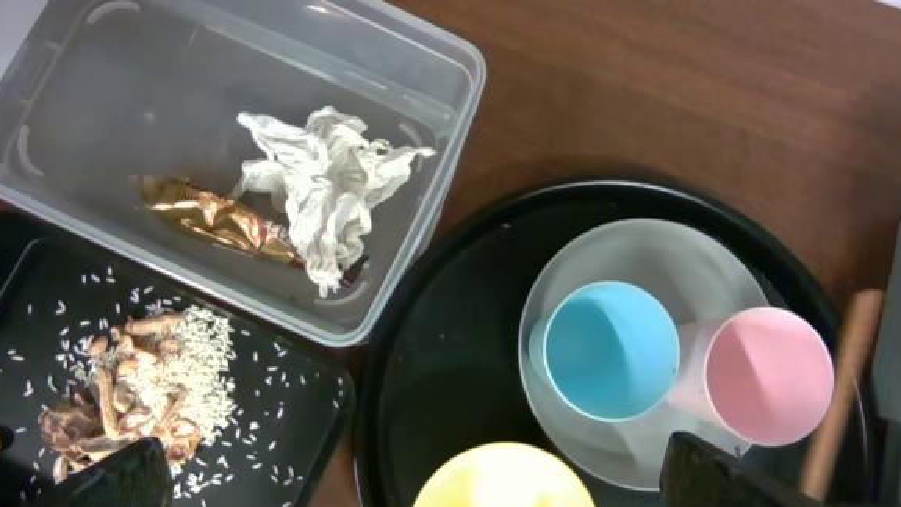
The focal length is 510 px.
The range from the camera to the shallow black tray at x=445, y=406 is 36.0 centimetres.
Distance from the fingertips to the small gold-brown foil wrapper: 30.0 centimetres.
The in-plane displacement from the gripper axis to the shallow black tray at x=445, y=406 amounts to 1.7 centimetres to the right and 16.4 centimetres down.
